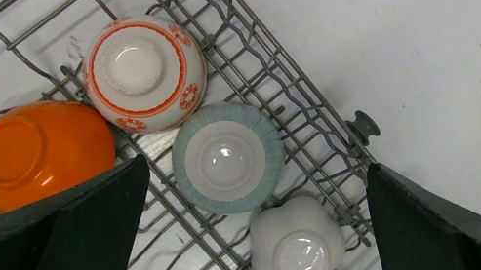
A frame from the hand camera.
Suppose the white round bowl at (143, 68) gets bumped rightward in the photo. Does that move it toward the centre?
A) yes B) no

A

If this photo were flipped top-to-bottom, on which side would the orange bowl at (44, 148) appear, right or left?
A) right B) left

B

